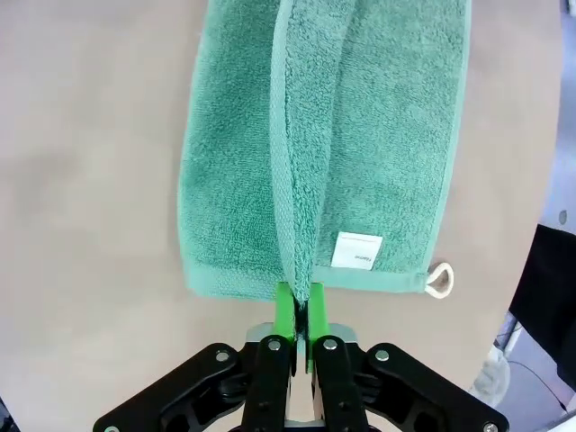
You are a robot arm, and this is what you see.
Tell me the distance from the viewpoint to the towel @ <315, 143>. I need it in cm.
14.3 cm.
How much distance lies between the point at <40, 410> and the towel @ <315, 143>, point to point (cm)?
43.7 cm.
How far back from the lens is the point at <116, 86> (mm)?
187 mm.
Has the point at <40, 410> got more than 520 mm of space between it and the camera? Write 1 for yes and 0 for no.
0
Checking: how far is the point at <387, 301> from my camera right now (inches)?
10.0 in.
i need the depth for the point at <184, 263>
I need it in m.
0.221 m.
